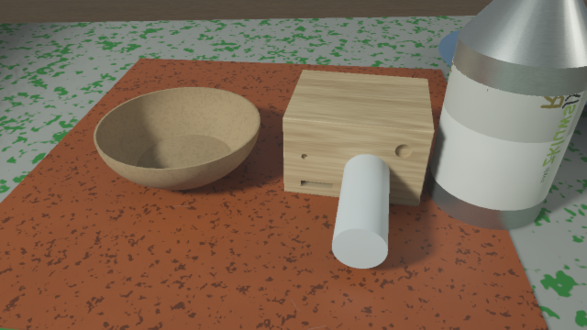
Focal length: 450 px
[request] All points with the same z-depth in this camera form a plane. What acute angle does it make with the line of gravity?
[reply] 35 degrees.
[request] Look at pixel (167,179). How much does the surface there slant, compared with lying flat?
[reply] 72 degrees.
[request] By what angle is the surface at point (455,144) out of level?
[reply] 90 degrees.
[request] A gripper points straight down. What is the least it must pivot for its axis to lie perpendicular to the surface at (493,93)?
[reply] 89 degrees.
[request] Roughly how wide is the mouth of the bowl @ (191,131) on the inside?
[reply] 10.3 centimetres.
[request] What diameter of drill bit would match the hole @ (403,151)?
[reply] 0.9 centimetres.
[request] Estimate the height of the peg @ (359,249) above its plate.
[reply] 6.4 centimetres.
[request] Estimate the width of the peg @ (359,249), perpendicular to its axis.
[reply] 2.7 centimetres.
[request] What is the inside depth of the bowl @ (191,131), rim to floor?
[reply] 2.9 centimetres.
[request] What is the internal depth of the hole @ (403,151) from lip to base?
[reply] 0.3 centimetres.
